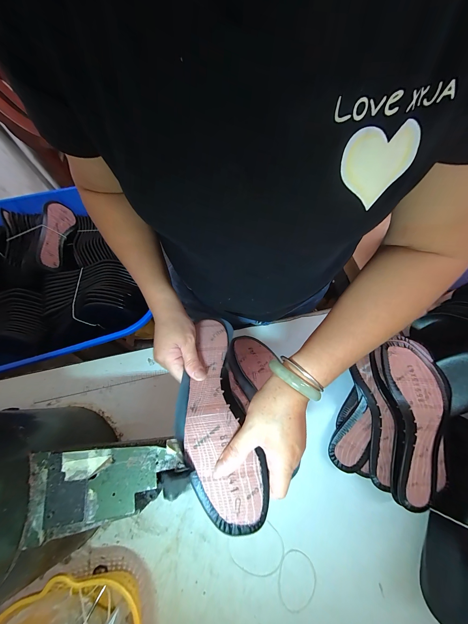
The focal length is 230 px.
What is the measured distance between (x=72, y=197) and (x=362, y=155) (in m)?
0.83

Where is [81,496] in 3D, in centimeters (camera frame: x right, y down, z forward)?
(-16.7, 20.2, 24.9)

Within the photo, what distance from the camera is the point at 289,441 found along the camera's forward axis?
0.23 m

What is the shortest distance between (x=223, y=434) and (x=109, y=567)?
339 mm

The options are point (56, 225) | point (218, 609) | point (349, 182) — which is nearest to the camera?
point (349, 182)

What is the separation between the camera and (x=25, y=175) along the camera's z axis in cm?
107.2

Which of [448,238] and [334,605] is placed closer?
[448,238]

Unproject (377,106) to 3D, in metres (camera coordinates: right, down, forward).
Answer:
(0.081, -0.116, 0.128)

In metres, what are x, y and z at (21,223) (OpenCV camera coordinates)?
(-0.583, -0.242, 0.624)

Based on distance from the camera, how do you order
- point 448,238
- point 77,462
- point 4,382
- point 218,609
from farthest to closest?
point 4,382
point 218,609
point 77,462
point 448,238

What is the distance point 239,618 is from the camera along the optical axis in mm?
339

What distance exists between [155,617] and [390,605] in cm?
35.6

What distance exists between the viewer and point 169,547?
1.223 feet

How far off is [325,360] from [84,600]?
50.2cm

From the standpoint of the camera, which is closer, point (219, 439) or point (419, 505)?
point (219, 439)

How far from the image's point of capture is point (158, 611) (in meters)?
0.34

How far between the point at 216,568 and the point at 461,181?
1.923 feet

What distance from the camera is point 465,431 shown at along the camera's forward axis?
1.174 ft

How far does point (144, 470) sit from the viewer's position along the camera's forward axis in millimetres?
259

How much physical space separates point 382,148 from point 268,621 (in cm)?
59.7

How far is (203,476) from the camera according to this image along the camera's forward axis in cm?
24.9

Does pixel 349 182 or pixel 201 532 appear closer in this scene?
pixel 349 182

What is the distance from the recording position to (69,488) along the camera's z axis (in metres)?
0.25
